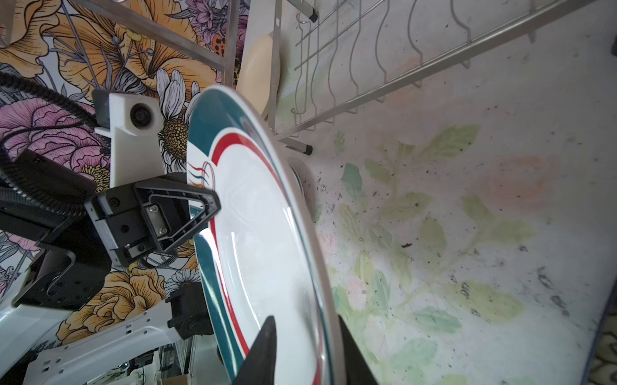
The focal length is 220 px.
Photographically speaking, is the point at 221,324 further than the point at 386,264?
No

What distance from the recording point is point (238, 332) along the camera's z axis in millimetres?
187

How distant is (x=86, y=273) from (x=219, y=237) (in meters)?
0.177

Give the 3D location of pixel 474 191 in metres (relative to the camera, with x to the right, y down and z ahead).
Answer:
(0.154, -0.010, 0.194)

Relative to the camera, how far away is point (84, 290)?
0.820 feet

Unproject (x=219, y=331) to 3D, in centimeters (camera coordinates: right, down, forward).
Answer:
(-8.3, 11.9, 21.6)

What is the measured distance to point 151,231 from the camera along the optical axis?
0.654 feet

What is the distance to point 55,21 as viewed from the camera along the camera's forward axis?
0.450 meters

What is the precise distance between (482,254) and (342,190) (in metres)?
0.168

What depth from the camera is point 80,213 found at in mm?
218

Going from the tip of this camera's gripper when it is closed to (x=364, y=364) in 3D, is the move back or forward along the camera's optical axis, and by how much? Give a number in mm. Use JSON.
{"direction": "back", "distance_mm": 29}

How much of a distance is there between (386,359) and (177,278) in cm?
68.2

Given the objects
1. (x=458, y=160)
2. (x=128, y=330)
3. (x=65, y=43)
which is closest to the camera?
(x=458, y=160)

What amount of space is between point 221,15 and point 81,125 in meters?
0.463

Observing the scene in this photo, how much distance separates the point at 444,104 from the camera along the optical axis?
217 millimetres

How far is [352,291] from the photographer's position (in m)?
0.285

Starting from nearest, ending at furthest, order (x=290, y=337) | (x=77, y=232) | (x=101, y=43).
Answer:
(x=290, y=337)
(x=77, y=232)
(x=101, y=43)

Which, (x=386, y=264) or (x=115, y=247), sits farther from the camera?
(x=386, y=264)

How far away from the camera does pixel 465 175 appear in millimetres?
199

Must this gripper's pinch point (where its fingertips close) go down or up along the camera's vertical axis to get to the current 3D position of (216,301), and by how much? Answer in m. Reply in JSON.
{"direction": "down", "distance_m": 0.041}

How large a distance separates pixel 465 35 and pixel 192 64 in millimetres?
655

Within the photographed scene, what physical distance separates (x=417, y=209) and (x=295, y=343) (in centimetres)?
18.1

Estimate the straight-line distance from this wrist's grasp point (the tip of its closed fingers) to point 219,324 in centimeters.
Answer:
15.8

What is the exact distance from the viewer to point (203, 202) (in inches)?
7.21

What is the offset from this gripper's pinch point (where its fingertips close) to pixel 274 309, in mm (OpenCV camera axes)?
(-17, 13, 44)

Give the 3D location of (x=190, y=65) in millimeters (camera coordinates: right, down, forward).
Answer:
(-316, -365, 608)

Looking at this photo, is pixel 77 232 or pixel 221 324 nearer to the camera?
pixel 221 324
